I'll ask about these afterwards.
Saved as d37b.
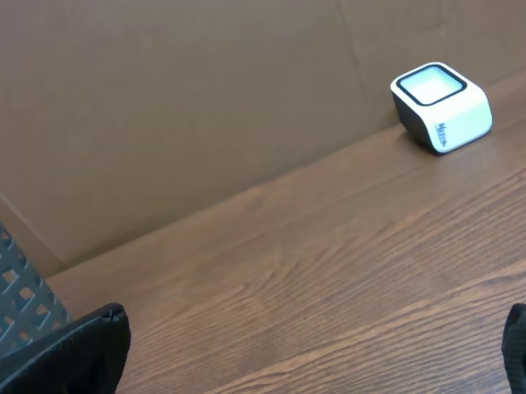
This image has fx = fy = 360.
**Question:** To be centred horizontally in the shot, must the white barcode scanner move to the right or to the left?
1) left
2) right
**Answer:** 1)

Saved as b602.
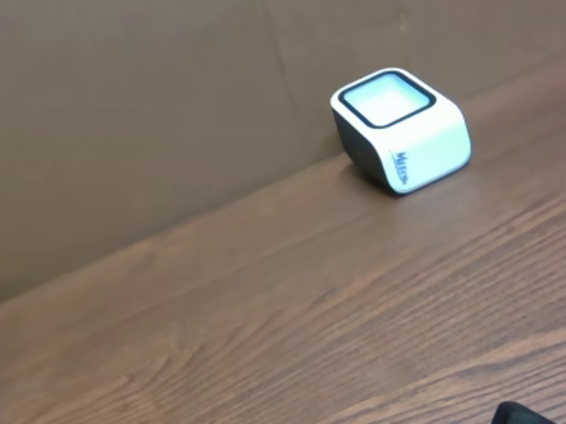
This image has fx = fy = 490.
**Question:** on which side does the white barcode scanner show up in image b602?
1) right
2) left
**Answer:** 1)

